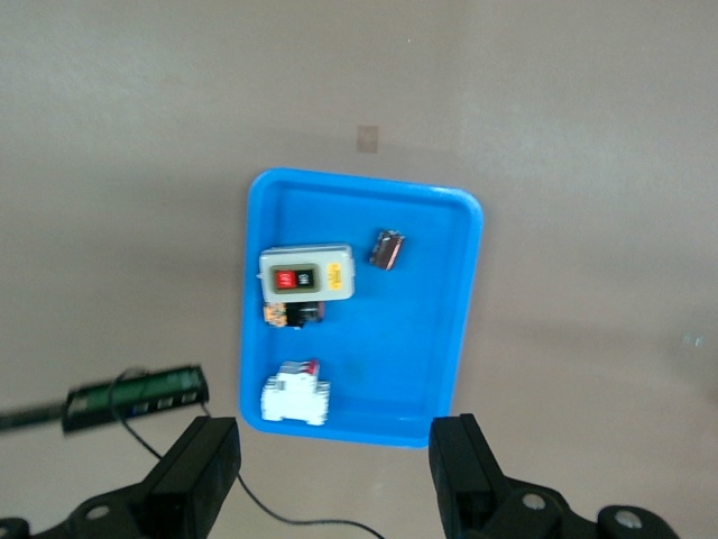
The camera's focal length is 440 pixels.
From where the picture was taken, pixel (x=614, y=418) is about 57.3 cm away.
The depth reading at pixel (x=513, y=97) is 47.5 cm.
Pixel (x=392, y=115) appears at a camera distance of 48.2 cm.
